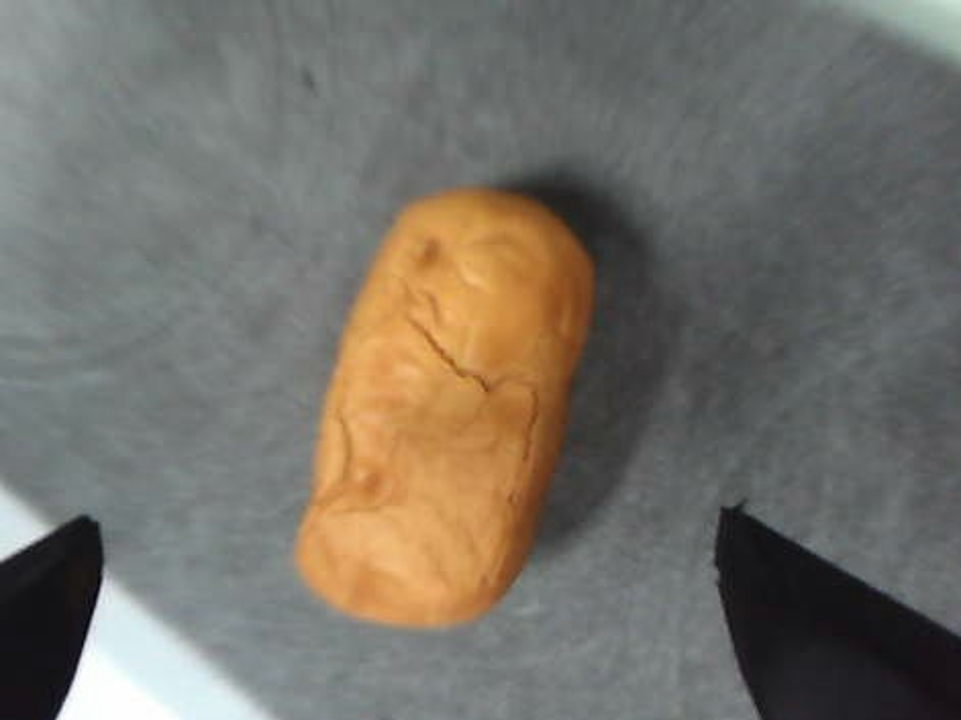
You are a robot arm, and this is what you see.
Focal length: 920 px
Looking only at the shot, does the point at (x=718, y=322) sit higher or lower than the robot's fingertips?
The point at (x=718, y=322) is higher in the shot.
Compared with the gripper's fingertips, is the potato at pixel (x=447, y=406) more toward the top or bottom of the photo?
The potato at pixel (x=447, y=406) is nearer the top of the photo than the gripper's fingertips.
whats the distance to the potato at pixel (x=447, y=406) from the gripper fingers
The fingertips are 5.1 centimeters from the potato at pixel (x=447, y=406).
